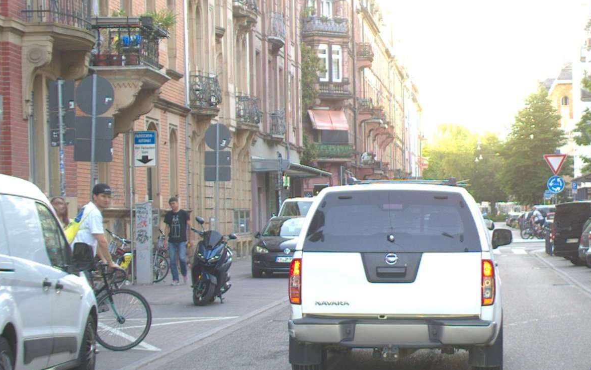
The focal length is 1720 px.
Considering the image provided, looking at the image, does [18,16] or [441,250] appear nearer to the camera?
[441,250]

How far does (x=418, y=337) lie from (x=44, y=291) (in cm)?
313

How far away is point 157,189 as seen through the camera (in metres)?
39.1

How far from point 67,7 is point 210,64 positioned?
18.4m

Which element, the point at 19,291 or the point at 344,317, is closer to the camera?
the point at 19,291

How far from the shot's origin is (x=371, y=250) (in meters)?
14.1

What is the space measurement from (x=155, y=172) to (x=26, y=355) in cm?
2682

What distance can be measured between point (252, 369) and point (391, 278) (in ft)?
9.90

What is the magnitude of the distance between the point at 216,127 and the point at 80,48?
16379 millimetres

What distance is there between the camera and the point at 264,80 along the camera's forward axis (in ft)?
191

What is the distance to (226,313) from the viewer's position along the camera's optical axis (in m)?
25.2

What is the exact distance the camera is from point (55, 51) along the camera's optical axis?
1116 inches

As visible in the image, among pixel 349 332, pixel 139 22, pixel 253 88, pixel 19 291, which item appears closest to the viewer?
pixel 19 291

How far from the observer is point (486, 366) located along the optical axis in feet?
47.8

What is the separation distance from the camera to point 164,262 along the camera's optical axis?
35.9m

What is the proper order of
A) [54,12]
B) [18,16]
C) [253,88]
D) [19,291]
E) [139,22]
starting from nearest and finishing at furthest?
1. [19,291]
2. [18,16]
3. [54,12]
4. [139,22]
5. [253,88]

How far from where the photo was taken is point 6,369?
38.3 feet

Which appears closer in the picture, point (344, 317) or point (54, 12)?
point (344, 317)

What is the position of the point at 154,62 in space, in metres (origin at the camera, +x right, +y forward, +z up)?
(-2.84, 34.86, 2.44)

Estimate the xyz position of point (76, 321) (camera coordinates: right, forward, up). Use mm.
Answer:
(-1759, 13891, -1088)

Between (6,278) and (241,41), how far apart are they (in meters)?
40.7

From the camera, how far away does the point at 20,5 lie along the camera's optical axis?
27653 millimetres

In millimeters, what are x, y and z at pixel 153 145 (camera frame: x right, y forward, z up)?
(-2945, 36007, 810)
